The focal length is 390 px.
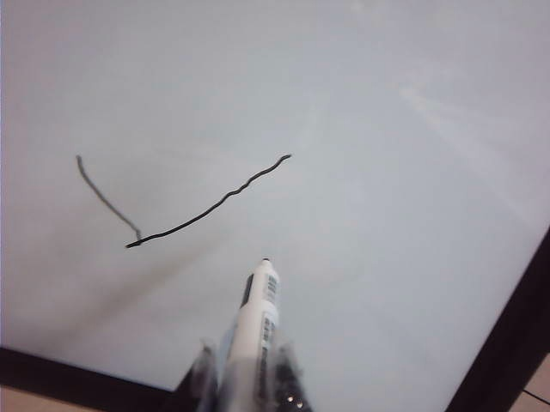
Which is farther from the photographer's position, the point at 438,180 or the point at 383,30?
the point at 438,180

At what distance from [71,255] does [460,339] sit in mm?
315

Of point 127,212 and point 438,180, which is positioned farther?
point 127,212

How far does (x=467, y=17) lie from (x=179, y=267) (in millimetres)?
255

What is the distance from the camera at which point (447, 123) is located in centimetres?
23.6

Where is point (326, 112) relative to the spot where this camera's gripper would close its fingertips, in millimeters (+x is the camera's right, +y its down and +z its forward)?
(38, -95, 148)

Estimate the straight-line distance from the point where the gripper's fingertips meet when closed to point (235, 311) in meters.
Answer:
0.230

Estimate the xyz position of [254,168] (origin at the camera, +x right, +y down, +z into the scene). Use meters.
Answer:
(-0.017, -0.025, 0.266)

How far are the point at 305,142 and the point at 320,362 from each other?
18.9 cm

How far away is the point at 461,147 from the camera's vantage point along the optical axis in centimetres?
24.1

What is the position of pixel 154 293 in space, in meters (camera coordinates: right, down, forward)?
(-0.104, 0.074, 0.325)

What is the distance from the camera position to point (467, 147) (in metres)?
0.240

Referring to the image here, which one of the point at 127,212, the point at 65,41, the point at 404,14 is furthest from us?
the point at 127,212

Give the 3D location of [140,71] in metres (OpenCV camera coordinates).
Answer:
(-0.089, -0.085, 0.252)

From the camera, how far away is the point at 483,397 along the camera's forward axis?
0.311 meters

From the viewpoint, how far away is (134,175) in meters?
0.283

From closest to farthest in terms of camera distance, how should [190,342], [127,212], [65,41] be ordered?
[65,41]
[127,212]
[190,342]

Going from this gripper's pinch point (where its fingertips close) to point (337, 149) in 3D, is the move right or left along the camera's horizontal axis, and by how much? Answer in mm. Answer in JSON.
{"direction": "right", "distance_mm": 46}

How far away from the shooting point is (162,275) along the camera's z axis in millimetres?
316

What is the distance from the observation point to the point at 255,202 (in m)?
0.277

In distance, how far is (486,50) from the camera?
0.713ft

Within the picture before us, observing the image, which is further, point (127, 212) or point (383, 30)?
point (127, 212)

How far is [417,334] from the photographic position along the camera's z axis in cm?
30.3

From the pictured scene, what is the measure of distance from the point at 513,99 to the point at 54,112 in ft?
0.964

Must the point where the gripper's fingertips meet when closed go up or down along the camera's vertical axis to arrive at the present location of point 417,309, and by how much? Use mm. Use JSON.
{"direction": "down", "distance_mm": 41}

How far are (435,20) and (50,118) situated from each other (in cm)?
25.6

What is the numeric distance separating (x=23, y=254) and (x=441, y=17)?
1.164 feet
